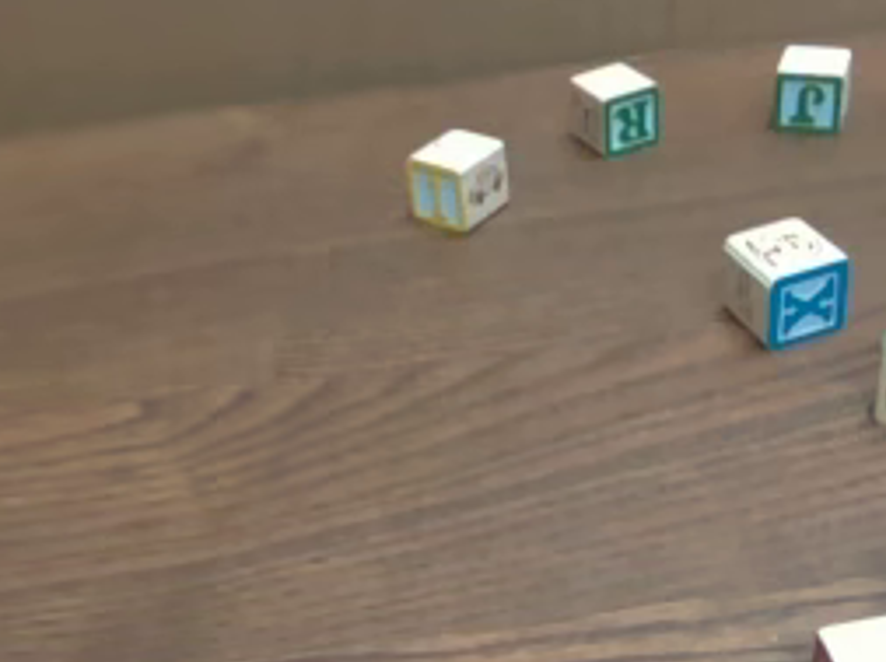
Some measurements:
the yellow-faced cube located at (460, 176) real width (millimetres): 39
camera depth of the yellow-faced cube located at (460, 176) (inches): 18.2
